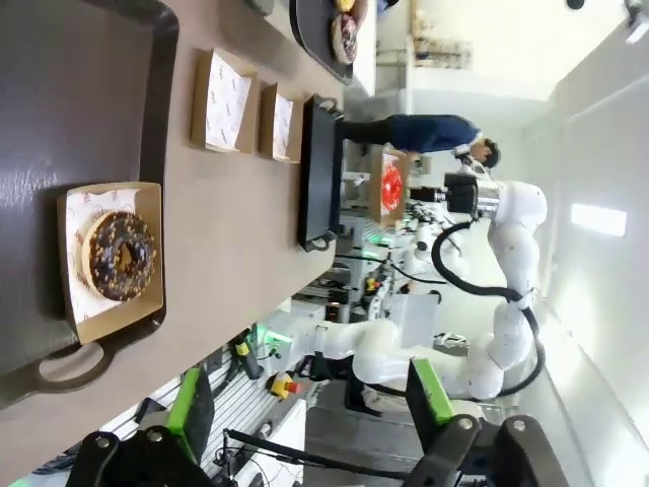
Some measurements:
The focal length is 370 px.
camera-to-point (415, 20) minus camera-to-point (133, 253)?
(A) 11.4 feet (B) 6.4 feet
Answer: (A) 11.4 feet
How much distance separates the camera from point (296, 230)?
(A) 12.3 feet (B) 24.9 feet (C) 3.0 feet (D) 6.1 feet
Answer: (C) 3.0 feet
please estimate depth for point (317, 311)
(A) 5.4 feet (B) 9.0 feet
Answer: (B) 9.0 feet
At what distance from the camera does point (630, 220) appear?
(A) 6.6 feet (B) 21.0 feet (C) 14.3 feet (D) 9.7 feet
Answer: (A) 6.6 feet
